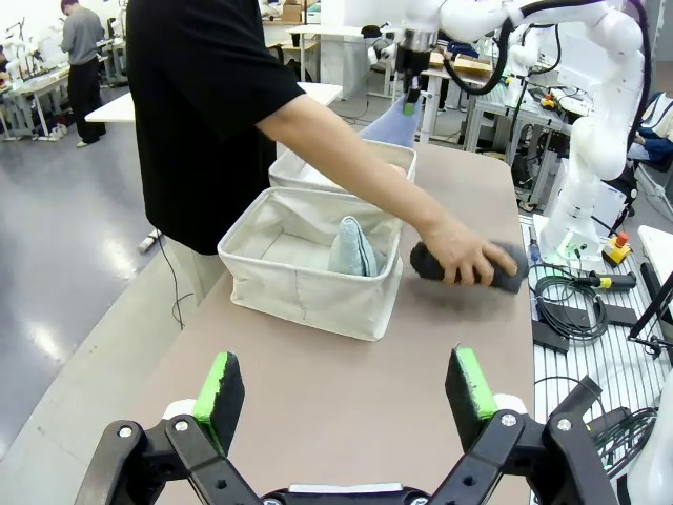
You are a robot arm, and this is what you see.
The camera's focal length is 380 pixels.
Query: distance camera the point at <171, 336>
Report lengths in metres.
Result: Estimated at 1.645 m.
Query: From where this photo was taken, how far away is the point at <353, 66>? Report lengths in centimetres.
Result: Looks like 384.7 cm.
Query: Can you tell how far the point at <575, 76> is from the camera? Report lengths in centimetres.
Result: About 192.0 cm.
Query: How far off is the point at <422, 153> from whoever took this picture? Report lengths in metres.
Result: 1.127 m or so.
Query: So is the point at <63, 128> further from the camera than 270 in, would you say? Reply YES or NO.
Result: NO
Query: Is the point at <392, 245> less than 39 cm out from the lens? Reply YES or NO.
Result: NO
